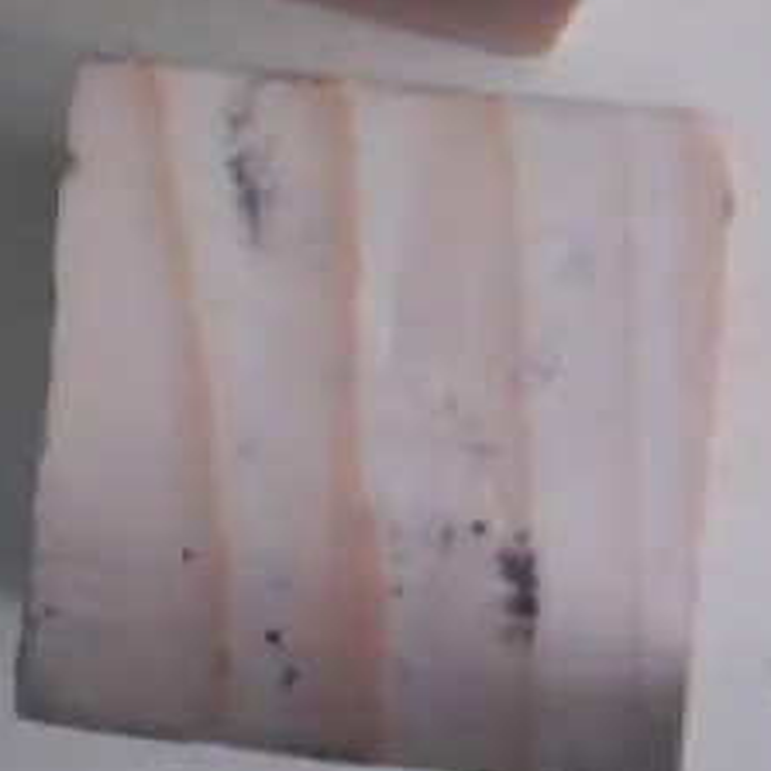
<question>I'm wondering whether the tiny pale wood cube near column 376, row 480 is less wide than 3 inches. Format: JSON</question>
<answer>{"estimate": true}</answer>
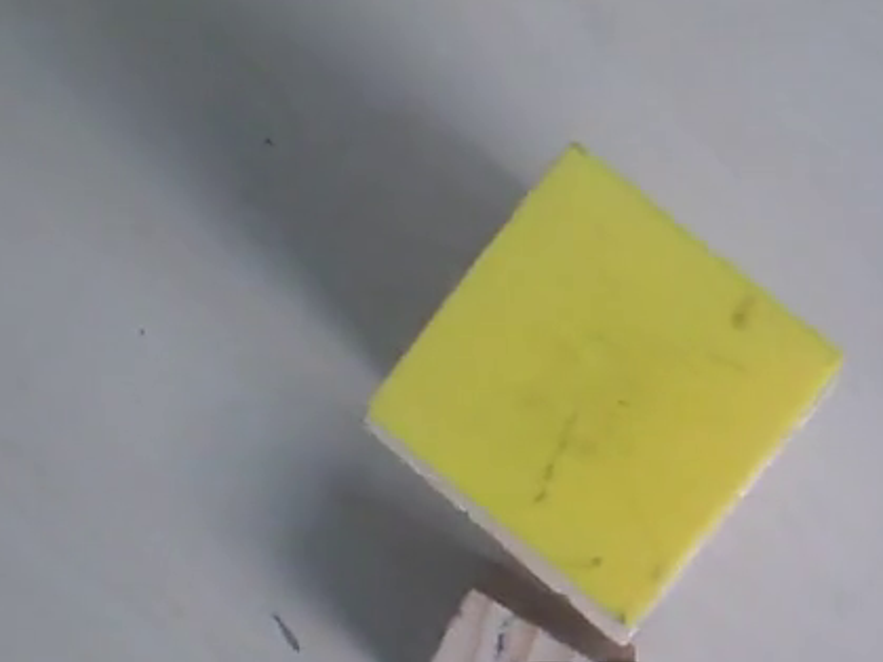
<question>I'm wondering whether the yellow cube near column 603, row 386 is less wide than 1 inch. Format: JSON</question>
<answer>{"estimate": false}</answer>
